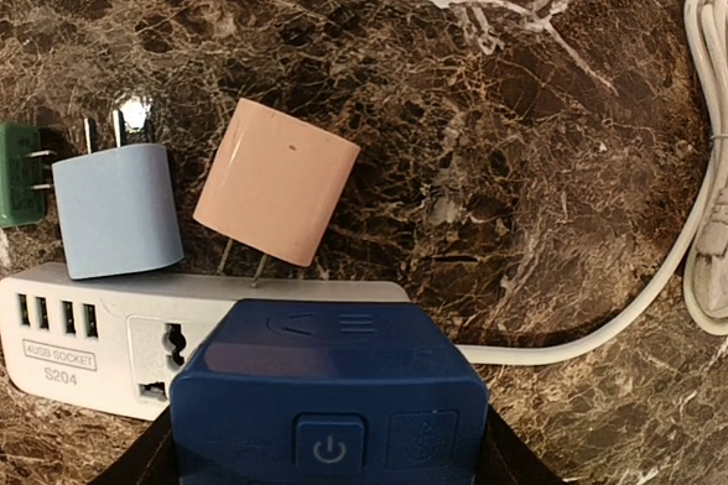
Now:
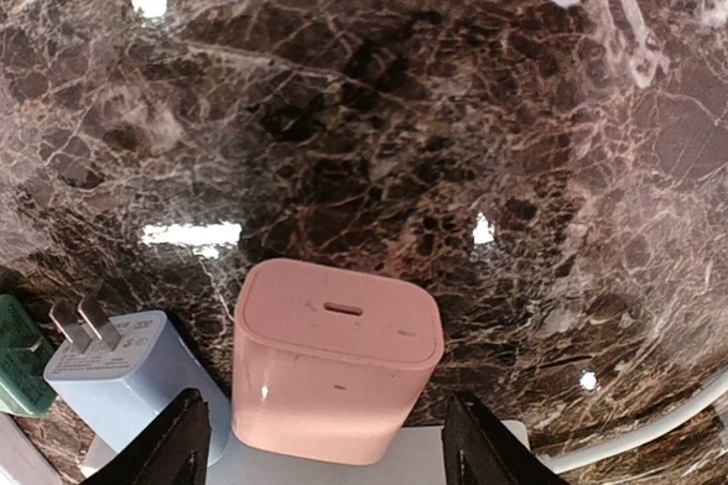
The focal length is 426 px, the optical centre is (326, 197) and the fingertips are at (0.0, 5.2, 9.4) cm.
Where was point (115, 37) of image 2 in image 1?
out of view
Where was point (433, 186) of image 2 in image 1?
[363, 84]
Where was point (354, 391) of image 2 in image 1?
[301, 153]
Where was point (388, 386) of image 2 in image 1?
[323, 151]
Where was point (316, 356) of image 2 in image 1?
[285, 117]
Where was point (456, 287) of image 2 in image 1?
[371, 158]
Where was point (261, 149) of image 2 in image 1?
[275, 46]
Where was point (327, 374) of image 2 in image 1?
[287, 133]
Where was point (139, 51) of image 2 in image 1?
out of view
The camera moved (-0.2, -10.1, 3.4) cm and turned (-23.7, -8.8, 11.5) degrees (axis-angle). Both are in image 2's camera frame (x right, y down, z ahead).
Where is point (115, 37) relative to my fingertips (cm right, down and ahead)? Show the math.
Same point in image 1: out of view, so can't triangulate
Depth ~ 7.7 cm
Right of the camera ~ -4.4 cm
Down from the camera ~ -3.3 cm
Offset = (right, down, depth) - fingertips = (-4.4, -3.3, 7.7) - (0.0, 5.2, 9.4) = (-4.4, -8.5, -1.7) cm
Between the fingers? no
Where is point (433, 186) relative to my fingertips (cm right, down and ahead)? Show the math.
Same point in image 1: (363, 84)
Lens distortion: small
With the camera's turn undone = (363, 84) rotated by (23.7, 8.8, -11.5) degrees = (397, -163)
Parallax in y = -163 - 186 = -349 px
Pixels from centre = -163 - 197 = -360 px
Depth = (focal length * move down - pixels from centre * move ahead) / parallax = (426 * (-10.1) - (-360) * 3.4) / (-349) = (-4302.6 - (-1224)) / (-349) = -3078.6 / (-349) = 8.8 cm
Right of the camera = (x - centre x) * depth / focal length = (433 - 326) * 8.8 / 426 = 2.2 cm
Down from the camera = (y - centre y) * depth / focal length = (186 - 197) * 8.8 / 426 = -0.2 cm
Offset = (right, down, depth) - fingertips = (2.2, -0.2, 8.8) - (0.0, 5.2, 9.4) = (2.2, -5.4, -0.6) cm
Between the fingers? no
